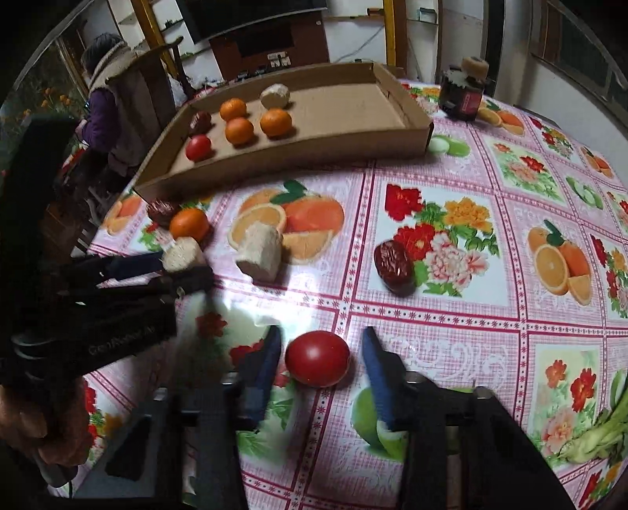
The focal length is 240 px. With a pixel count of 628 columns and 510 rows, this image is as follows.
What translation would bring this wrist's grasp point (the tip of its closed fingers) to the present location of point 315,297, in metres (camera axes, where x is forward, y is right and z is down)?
(0.019, -0.004, -0.019)

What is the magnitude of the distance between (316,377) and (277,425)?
44 millimetres

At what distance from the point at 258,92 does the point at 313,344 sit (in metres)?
0.360

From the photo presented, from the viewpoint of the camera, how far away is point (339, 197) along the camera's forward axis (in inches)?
7.25

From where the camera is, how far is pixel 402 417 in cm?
6.3

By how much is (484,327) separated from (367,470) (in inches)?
4.24

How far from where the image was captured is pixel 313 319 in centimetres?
14.2

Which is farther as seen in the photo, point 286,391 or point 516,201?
point 516,201

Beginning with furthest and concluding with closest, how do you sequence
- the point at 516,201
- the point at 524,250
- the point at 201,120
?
the point at 201,120 > the point at 516,201 > the point at 524,250

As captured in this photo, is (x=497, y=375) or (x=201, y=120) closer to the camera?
(x=497, y=375)

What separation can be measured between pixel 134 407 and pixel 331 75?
449mm

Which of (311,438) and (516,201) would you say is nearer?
(311,438)

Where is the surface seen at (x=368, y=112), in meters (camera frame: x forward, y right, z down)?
(0.237, 0.056, -0.184)

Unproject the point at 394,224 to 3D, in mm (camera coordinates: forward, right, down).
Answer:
(166, 53, -32)

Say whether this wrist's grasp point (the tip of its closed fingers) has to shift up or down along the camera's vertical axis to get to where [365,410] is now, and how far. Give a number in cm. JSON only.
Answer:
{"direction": "down", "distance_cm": 3.9}

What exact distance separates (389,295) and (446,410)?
0.085 metres

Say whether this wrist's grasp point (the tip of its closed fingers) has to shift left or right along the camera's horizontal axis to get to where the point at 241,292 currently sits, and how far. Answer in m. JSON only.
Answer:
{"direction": "left", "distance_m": 0.054}

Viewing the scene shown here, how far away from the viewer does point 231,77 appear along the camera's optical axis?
5.572 feet

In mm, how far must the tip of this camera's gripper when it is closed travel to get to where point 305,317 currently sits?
19

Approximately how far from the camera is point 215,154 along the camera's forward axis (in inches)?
9.29

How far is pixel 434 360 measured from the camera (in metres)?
0.118

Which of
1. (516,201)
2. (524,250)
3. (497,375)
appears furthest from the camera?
(516,201)

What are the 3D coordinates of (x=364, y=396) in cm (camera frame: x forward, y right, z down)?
(11.6, 2.4, 6.9)

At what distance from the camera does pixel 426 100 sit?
253mm

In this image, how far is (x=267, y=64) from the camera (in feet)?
4.742

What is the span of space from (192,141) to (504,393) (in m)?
0.353

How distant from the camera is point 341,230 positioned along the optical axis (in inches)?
6.65
